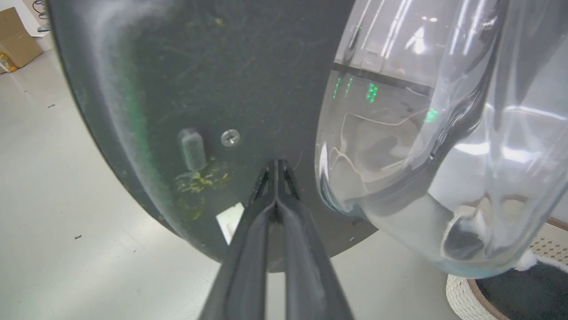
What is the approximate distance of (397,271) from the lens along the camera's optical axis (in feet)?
1.65

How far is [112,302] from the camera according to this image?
0.52 m

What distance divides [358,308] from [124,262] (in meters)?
0.61

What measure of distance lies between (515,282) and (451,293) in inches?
4.46

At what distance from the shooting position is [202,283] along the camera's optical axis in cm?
54.6

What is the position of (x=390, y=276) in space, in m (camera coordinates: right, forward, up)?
(0.260, 0.498, -0.284)

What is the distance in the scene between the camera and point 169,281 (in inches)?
21.83

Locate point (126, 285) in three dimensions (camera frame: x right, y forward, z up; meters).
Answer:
(-0.397, 0.546, -0.337)

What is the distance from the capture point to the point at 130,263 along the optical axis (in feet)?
1.91

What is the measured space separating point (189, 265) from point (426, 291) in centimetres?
58.0

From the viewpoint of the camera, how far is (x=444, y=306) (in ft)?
1.44

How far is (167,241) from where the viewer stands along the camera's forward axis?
2.033 feet

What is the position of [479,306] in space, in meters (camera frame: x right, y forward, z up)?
(0.339, 0.342, -0.255)

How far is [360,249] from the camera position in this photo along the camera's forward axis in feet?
1.83

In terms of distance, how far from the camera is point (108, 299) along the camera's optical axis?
518 mm
